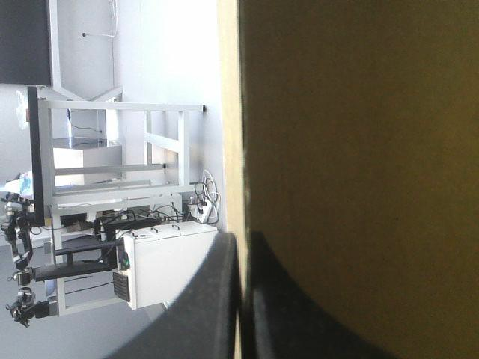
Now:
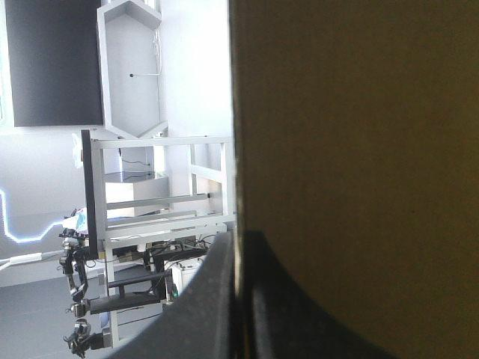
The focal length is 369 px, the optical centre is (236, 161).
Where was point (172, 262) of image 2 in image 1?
[124, 231]
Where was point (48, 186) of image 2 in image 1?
out of view
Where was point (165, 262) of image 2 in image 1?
[117, 231]
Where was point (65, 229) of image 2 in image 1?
[8, 194]
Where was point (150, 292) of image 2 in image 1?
[100, 260]
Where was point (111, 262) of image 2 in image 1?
[59, 230]
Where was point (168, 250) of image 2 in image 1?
[120, 220]
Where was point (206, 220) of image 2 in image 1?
[160, 190]
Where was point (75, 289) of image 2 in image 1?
[18, 256]
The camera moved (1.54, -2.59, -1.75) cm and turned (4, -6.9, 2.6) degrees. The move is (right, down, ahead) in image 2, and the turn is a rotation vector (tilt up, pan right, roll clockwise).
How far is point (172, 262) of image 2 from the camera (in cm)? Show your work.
Match in image 1: (124, 231)
Lens distortion: small
Without the rotation = (124, 231) rotated by (-4, 6.9, -2.6) degrees = (173, 260)
Disparity in y = 260 - 262 = -2 px, too small to triangulate
Estimated depth ≈ 287.5 cm
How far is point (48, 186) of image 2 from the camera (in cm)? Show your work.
Match in image 1: out of view, so can't triangulate
Estimated depth ≈ 500.6 cm
